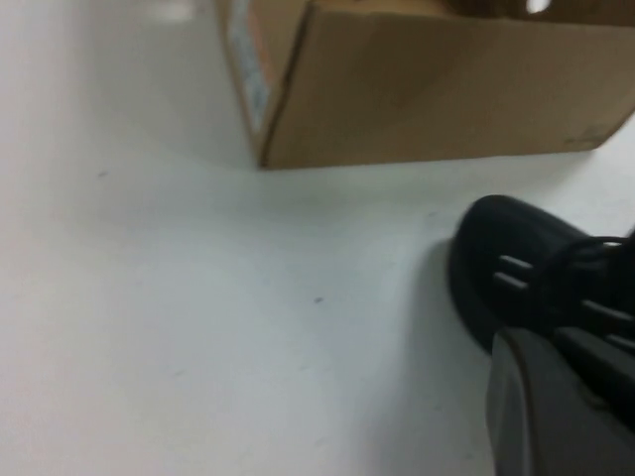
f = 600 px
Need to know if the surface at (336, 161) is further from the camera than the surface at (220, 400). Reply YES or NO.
YES
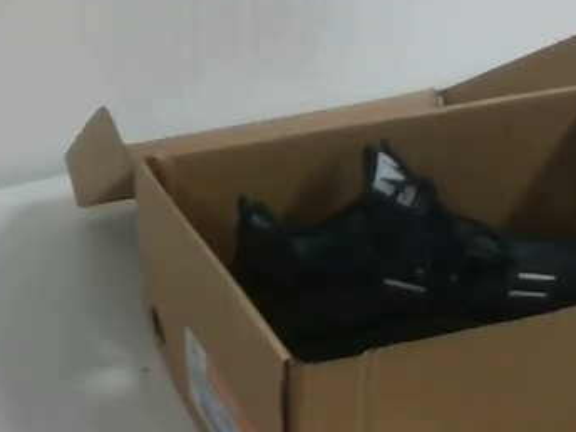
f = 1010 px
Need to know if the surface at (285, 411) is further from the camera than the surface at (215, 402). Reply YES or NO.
NO
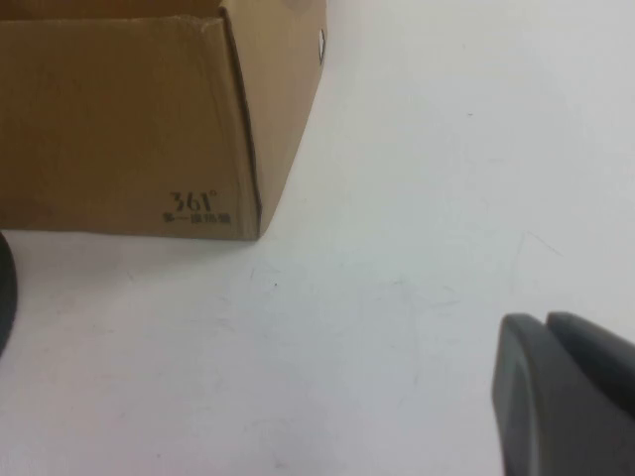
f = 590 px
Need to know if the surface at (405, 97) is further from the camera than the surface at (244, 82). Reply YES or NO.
YES
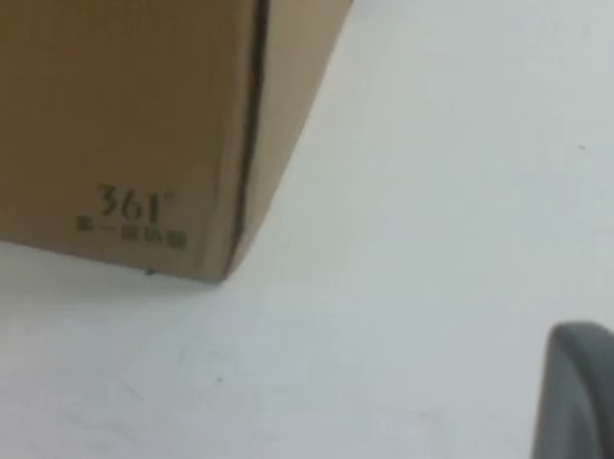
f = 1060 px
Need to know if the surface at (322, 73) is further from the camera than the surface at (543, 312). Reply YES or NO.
YES
